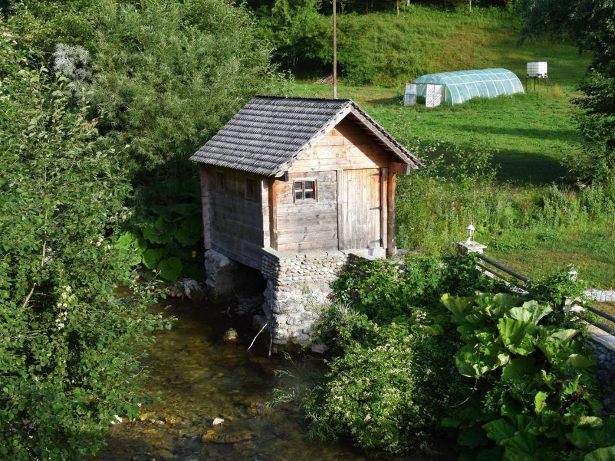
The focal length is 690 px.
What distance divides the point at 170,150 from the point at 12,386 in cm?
1278

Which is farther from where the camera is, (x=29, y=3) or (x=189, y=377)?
(x=29, y=3)

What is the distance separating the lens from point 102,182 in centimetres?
973

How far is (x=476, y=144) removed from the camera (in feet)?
85.9

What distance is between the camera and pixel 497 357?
11042mm

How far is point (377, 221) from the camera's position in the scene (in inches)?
658

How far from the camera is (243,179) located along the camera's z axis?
16696 millimetres

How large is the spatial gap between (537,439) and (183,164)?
43.7 feet

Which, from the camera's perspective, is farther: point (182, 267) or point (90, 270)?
point (182, 267)

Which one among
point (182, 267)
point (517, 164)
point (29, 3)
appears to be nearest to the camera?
point (182, 267)

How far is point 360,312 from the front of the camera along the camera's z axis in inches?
570

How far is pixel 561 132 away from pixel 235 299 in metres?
17.4

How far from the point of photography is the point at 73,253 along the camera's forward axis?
29.2ft

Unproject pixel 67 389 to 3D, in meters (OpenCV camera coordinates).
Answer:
(-3.09, 2.05, 8.80)

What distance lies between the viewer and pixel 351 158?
1609 centimetres

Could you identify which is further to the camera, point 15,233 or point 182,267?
point 182,267

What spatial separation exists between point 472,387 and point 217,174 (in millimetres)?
9258

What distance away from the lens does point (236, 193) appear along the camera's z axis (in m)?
17.1

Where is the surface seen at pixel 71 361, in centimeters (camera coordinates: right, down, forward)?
(-303, 169, 878)

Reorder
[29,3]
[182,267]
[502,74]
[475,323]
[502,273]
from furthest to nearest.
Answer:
[502,74] → [29,3] → [182,267] → [502,273] → [475,323]

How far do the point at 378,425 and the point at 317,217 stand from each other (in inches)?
235

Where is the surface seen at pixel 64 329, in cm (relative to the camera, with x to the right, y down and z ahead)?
(-309, 126, 872)

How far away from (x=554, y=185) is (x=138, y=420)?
13370 mm
